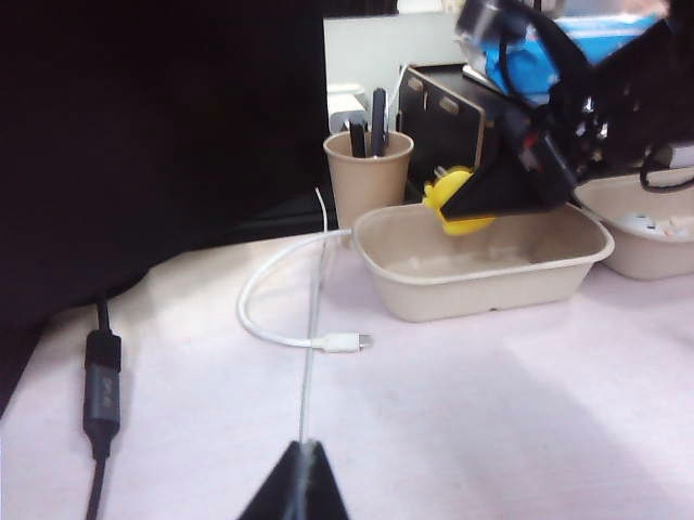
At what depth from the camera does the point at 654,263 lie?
375mm

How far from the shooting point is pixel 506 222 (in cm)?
41.9

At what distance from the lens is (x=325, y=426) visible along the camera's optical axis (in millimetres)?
276

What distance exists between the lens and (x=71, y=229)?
287 millimetres

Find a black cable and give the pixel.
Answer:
(101, 379)

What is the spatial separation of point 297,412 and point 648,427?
0.195 m

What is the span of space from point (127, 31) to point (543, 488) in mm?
320

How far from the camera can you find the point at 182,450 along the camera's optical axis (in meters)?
0.265

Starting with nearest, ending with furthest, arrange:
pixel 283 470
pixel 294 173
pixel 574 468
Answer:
pixel 283 470 < pixel 574 468 < pixel 294 173

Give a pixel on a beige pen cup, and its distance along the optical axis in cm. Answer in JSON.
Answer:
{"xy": [369, 174], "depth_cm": 39.0}

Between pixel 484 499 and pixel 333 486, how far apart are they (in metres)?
0.185

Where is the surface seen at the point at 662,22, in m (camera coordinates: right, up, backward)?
(0.152, 0.119, -0.245)

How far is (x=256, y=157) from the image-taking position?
37.0 cm

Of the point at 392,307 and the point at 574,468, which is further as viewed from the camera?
the point at 392,307

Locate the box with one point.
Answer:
(477, 265)

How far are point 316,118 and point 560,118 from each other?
0.200 meters

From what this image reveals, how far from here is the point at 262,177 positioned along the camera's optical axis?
38.2 centimetres

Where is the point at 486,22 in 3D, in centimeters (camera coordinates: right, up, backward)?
(7.5, 13.7, -28.4)

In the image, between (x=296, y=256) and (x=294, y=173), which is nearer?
(x=294, y=173)

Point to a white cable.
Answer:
(341, 342)

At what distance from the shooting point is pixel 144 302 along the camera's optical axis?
1.242 feet
